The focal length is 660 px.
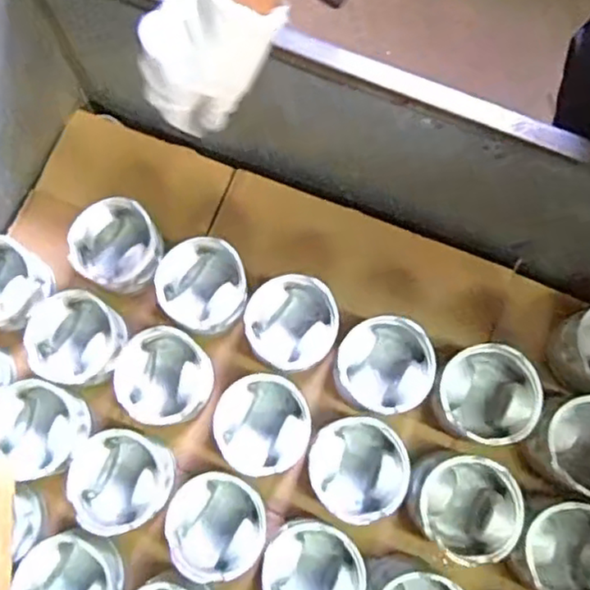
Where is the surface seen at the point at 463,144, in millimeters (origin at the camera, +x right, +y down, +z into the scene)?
(139, -129, 553)

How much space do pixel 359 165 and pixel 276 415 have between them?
10.69 inches

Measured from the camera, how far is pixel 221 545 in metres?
0.664

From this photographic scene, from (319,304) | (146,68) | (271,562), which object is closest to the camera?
(146,68)

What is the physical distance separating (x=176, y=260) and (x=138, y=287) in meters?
0.066

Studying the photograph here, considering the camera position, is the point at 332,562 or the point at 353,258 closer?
the point at 332,562

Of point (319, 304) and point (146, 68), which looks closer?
point (146, 68)

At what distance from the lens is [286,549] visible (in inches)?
25.16

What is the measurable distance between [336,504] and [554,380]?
265 mm

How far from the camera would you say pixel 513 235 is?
2.281 ft

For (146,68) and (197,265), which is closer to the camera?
(146,68)

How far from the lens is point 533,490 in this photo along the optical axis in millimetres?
729

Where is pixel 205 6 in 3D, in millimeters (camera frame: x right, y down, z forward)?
(-63, -201, 433)

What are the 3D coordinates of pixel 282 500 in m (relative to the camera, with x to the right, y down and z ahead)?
(-0.016, 0.206, 0.702)

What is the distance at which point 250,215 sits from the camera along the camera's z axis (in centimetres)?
75.5

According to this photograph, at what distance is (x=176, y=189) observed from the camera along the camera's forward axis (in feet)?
2.494

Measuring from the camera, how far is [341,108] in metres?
0.579

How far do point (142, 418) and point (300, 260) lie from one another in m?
0.241

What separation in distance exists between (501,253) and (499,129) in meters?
0.237

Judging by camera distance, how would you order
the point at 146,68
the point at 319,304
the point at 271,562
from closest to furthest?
the point at 146,68 < the point at 271,562 < the point at 319,304

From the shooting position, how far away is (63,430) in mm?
645

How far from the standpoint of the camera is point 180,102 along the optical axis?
47.9cm

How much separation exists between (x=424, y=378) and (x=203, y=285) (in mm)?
248
